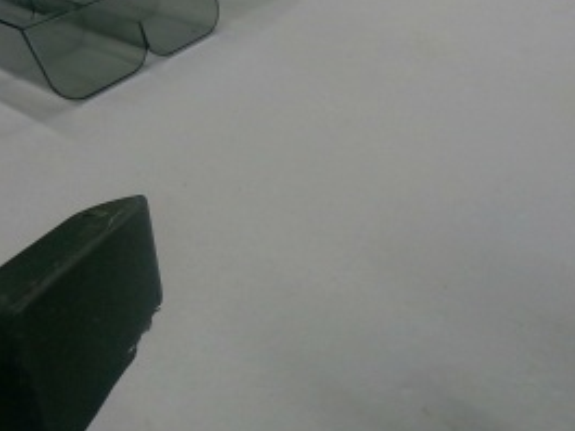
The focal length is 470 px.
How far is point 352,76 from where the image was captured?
261 mm

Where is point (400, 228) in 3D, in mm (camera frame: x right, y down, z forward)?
(43, 5, 177)

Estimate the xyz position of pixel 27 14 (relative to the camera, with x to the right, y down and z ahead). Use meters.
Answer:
(-0.181, -0.142, 0.357)

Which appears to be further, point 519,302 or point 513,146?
point 513,146

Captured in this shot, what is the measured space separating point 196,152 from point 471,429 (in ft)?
0.54

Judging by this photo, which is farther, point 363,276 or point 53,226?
point 53,226

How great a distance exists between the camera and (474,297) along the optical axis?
0.15m

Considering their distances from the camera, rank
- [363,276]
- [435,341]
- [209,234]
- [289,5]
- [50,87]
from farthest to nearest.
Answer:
1. [289,5]
2. [50,87]
3. [209,234]
4. [363,276]
5. [435,341]

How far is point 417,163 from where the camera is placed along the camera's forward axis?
0.20 metres

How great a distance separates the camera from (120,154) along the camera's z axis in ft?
0.76

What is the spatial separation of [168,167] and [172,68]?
9.6cm

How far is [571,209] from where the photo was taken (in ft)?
0.56

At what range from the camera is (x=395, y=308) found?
152mm

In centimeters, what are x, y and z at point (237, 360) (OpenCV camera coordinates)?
(-1.5, 4.5, 14.8)

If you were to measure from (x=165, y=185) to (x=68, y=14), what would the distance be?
4.15 inches

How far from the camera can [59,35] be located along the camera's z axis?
0.808 feet

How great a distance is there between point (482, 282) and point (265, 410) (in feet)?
0.27

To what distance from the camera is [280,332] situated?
153mm

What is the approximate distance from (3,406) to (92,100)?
0.774ft

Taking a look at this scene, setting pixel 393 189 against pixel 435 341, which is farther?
pixel 393 189

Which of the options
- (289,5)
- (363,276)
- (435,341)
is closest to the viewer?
(435,341)

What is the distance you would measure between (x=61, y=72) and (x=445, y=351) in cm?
23.2

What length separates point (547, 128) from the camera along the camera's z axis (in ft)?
0.68
